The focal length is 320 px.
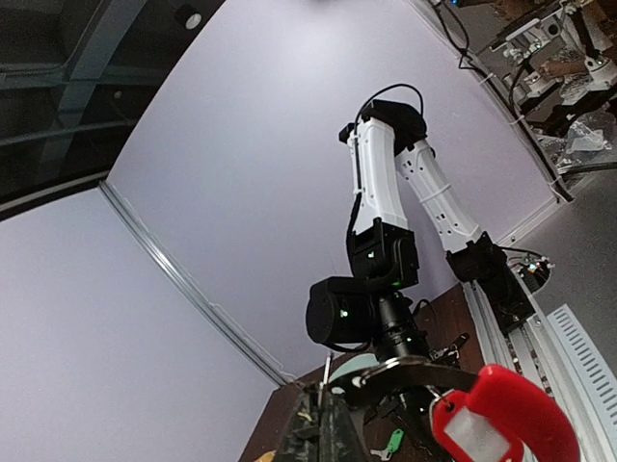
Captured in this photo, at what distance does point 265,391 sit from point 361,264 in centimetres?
79.1

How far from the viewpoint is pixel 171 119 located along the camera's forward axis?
817 mm

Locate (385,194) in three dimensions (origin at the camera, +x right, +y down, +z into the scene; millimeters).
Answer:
(86, -58, 410)

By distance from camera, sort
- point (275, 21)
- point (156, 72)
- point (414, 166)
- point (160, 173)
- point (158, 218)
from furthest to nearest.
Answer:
point (156, 72) → point (158, 218) → point (160, 173) → point (275, 21) → point (414, 166)

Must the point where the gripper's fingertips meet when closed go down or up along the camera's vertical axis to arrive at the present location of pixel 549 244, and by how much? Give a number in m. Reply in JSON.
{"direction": "up", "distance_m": 0.043}

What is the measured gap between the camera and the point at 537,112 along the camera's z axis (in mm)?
1212

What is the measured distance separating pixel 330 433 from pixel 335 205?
2.427 feet

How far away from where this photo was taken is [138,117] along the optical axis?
282.0 cm

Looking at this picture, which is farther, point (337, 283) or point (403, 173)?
point (403, 173)

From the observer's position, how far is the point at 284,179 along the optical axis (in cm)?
80.2

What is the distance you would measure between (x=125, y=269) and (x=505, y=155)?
109.1cm

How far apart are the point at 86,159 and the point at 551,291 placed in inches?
138.20

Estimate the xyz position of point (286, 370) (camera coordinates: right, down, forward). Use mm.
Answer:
(-107, 444, 1046)

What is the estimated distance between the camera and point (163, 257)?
38.73 inches

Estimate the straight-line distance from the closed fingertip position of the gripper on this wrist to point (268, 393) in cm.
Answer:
102.4

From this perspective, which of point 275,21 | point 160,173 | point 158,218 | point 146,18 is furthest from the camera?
point 146,18

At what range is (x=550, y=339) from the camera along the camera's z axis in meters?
0.381

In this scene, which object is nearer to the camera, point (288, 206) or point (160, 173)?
point (288, 206)

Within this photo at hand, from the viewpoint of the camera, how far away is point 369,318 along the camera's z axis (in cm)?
33.6

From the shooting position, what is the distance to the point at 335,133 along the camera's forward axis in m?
0.730

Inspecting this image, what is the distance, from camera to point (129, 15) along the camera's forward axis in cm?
168.0

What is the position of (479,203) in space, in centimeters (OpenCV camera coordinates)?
(38.2, -8.7, 70.1)

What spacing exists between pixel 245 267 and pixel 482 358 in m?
0.679

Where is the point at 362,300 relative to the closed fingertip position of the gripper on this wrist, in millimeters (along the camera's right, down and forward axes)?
(47, 13, 248)

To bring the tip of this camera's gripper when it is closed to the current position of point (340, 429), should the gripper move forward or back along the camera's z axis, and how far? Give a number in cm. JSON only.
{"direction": "back", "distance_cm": 2.4}

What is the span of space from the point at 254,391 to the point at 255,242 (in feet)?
1.613

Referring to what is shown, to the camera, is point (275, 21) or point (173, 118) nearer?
point (275, 21)
